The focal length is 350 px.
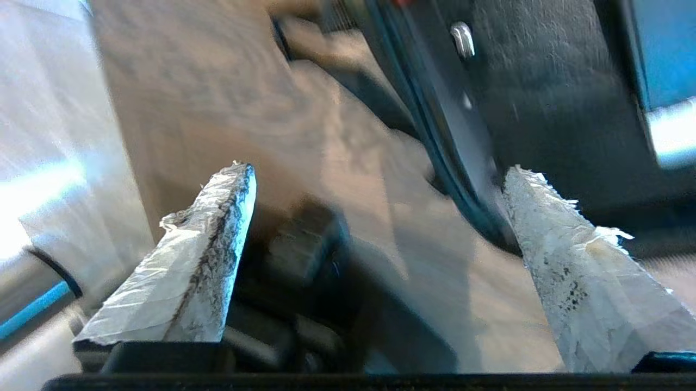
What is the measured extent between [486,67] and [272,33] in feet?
0.733

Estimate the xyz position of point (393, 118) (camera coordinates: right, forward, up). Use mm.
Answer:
(48, 378, 85)

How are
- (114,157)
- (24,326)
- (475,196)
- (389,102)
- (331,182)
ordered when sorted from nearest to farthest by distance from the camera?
(475,196)
(389,102)
(331,182)
(114,157)
(24,326)

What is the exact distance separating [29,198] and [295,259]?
0.857 metres

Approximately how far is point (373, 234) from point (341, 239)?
0.179 ft

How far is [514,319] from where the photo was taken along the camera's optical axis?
47.4 cm

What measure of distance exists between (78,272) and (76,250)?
0.153 m

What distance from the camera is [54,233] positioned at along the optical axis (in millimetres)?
929

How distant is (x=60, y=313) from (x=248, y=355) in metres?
1.174

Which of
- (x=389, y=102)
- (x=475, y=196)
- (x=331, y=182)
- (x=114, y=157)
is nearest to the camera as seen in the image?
(x=475, y=196)

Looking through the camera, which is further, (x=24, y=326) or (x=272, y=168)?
(x=24, y=326)

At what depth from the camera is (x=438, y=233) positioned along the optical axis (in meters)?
0.440

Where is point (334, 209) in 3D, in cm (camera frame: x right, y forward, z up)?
(-2.0, 48.6, -1.6)

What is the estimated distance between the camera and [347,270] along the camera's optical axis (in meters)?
0.542

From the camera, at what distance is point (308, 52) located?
376mm

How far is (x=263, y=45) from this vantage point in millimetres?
393

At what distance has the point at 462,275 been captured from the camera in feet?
1.525

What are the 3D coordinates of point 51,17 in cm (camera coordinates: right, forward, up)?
(-41.4, 49.2, 25.2)

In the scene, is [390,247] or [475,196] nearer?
[475,196]

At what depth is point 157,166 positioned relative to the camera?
23.18 inches

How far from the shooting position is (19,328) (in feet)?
3.414

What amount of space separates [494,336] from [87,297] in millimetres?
1235

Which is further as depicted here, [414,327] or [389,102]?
[414,327]
